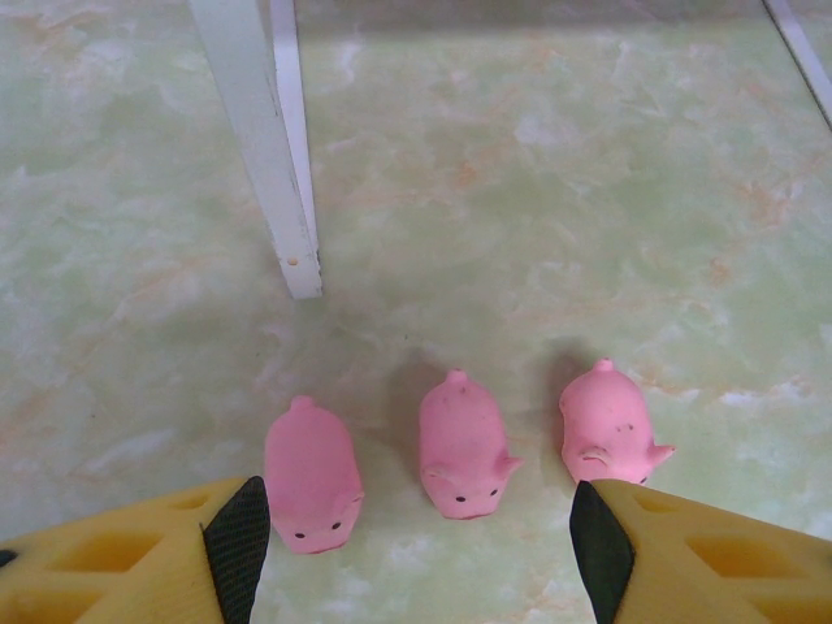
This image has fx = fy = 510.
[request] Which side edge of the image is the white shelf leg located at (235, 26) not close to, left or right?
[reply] Right
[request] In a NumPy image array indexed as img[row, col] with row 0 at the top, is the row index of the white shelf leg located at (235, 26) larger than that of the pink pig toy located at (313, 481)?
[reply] No
